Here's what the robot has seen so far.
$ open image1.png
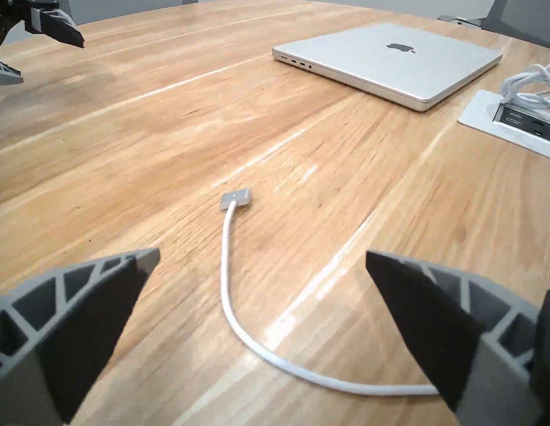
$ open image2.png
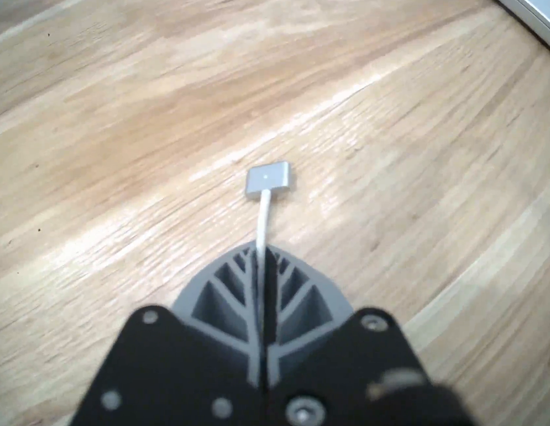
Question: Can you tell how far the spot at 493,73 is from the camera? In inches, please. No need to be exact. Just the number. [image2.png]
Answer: 6

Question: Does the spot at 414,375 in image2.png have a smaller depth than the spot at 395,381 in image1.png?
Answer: yes

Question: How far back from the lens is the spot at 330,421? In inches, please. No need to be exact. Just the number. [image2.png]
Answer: 2

